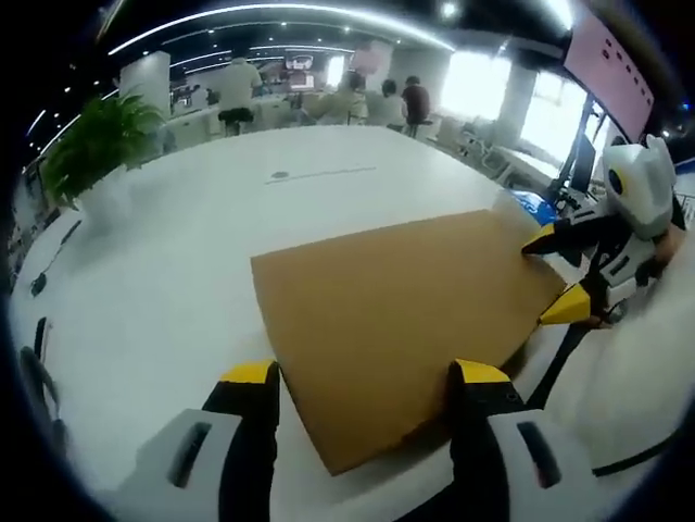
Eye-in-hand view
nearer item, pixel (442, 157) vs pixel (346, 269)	pixel (346, 269)
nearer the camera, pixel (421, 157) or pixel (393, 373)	pixel (393, 373)
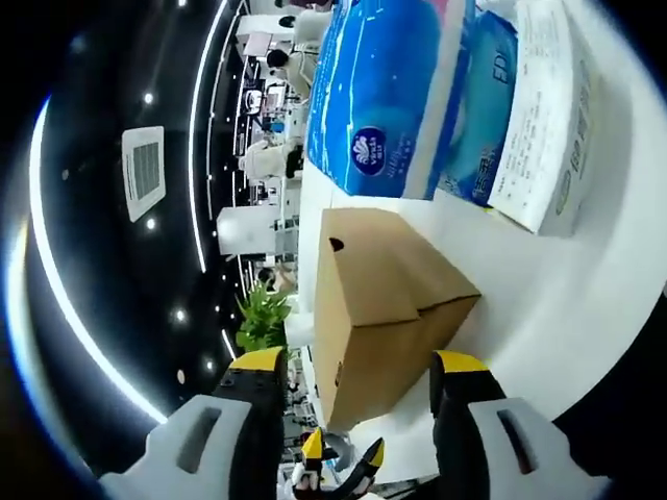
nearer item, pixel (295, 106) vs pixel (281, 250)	pixel (295, 106)
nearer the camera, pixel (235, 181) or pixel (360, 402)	pixel (360, 402)
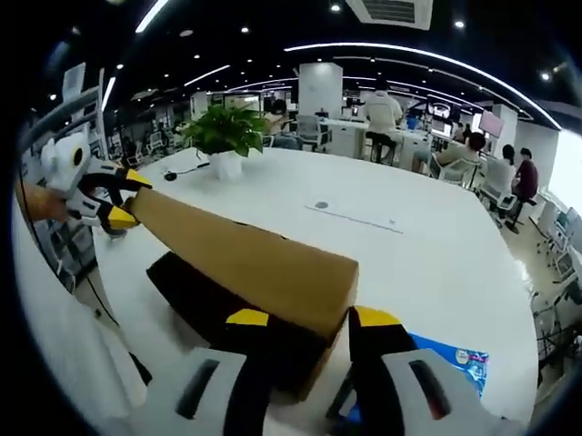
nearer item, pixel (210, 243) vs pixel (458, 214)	pixel (210, 243)
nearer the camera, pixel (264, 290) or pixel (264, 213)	pixel (264, 290)
